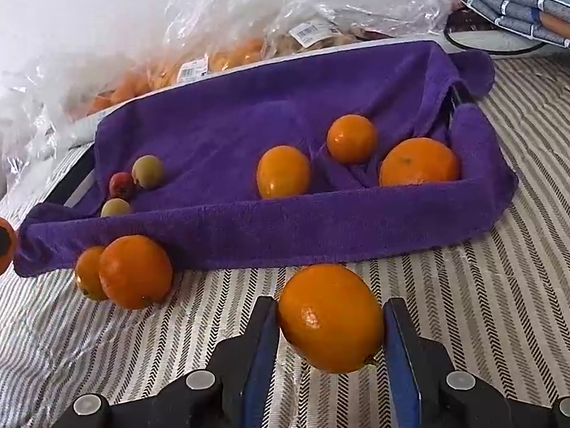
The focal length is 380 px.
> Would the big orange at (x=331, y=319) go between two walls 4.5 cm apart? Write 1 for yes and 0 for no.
1
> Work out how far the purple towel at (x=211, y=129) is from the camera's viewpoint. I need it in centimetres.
Somewhere near 33.5 cm.
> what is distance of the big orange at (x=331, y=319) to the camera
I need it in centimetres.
Roughly 10.6 cm.
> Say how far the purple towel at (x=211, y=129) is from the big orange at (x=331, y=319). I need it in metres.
~0.275 m
